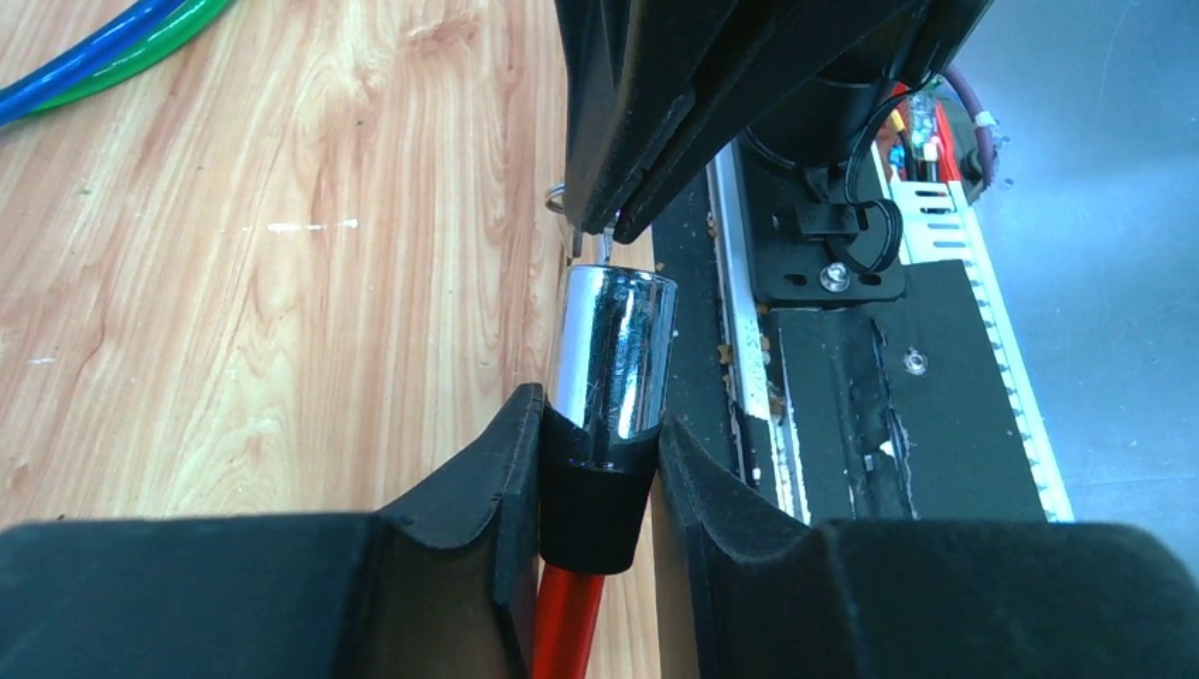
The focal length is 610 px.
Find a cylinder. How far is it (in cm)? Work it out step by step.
Location: (601, 423)
Opposite edges: (581, 572), (623, 270)
Size in pixels = √((623 − 581)² + (572 − 270)²) = 305 px
Physical size ≈ 5.8 cm
Depth = focal length × physical size / size in pixels = 610 × 5.8 / 305 = 11.6 cm
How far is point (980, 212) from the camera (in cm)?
30.6
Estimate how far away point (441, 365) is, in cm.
26.5
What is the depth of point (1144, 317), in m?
0.283
